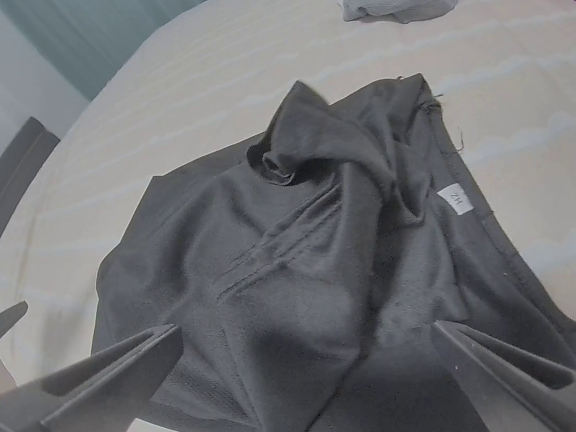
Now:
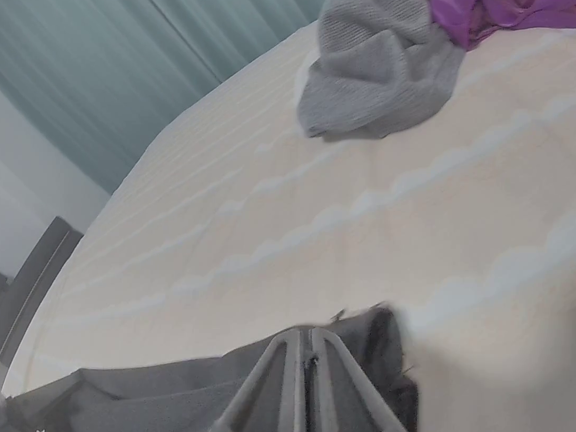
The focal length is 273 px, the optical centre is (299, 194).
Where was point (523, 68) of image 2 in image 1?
[501, 2]
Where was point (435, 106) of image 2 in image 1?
[443, 10]
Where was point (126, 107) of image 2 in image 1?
[118, 7]
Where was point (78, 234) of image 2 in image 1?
[52, 133]
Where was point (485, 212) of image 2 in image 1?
[467, 53]
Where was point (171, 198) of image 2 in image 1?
[206, 65]
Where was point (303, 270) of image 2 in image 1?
[359, 76]
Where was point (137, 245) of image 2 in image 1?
[173, 99]
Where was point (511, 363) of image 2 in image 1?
[483, 100]
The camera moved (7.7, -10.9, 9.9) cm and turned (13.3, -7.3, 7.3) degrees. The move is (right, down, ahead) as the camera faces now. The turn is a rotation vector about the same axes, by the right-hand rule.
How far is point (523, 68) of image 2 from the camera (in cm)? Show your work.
Same point in image 1: (501, 2)
Lens distortion: too large to triangulate
Depth ≈ 16.1 cm
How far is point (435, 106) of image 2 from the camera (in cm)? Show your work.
Same point in image 1: (443, 10)
Lens distortion: too large to triangulate
Depth ≈ 18.5 cm
